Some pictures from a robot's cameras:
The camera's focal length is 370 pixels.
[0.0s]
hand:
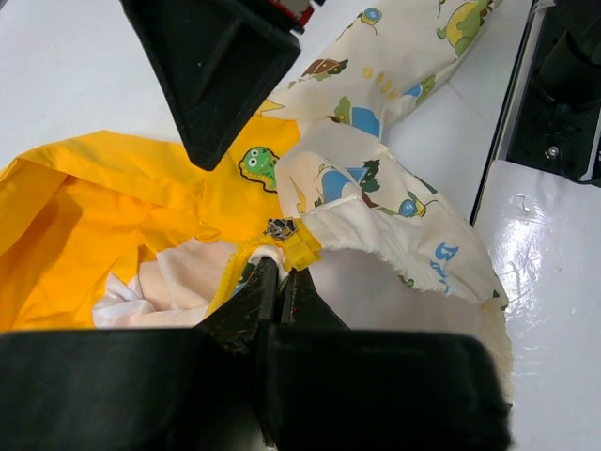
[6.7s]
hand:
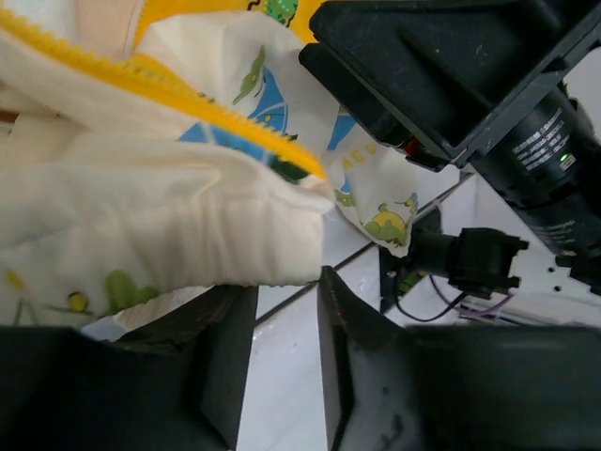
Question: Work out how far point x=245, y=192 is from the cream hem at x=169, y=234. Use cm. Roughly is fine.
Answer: 3

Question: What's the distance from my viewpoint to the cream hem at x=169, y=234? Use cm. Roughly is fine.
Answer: 12

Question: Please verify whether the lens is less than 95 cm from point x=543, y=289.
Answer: yep

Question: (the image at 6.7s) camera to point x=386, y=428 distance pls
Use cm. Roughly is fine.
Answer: 4

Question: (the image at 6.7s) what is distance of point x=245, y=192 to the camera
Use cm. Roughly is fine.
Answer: 12

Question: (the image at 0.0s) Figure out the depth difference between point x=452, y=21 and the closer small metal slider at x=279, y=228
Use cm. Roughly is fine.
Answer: 23

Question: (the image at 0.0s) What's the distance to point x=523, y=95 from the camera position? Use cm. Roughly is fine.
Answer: 38

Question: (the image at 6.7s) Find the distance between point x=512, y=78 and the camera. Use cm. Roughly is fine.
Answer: 15

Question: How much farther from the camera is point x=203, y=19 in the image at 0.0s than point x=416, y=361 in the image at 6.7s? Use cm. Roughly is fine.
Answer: 11

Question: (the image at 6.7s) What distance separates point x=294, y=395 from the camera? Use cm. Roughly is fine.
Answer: 39

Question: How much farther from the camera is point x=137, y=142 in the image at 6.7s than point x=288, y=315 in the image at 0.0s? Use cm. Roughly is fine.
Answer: 3

